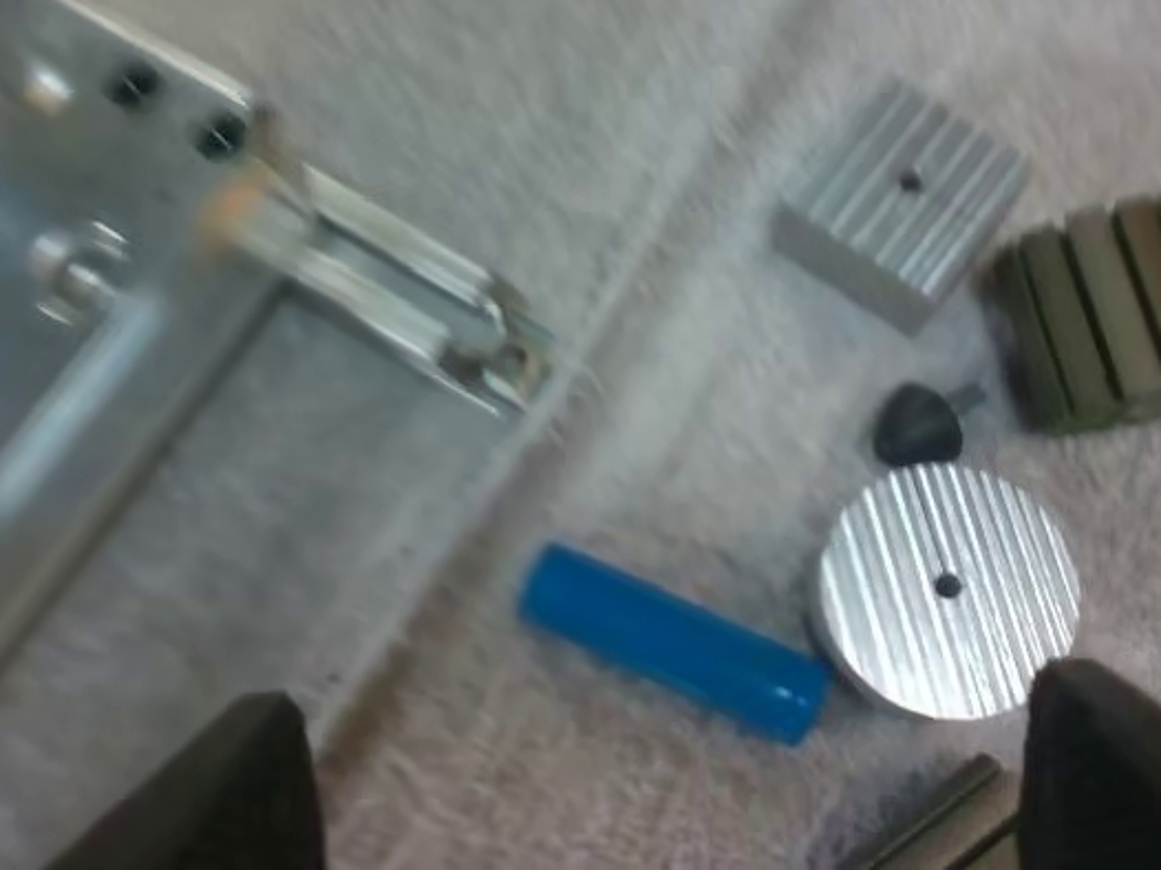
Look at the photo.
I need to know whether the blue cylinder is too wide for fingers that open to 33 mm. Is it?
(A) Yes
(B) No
(B) No
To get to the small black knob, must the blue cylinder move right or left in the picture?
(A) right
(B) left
(A) right
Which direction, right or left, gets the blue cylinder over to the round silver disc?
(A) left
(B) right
(B) right
